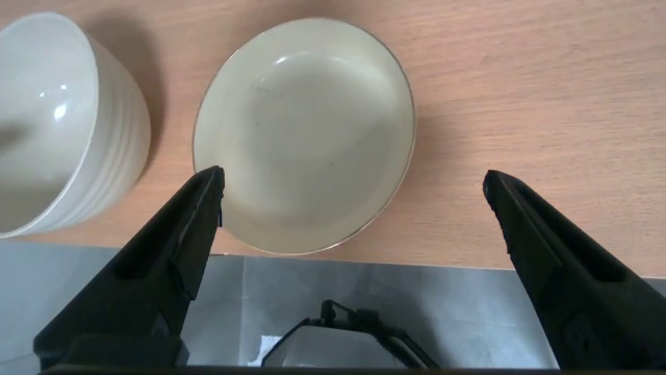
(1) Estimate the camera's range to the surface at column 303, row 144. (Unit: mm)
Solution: 231
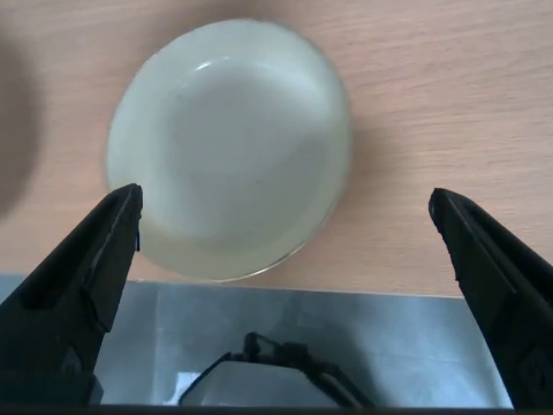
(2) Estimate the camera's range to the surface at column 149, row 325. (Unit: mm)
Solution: 1018
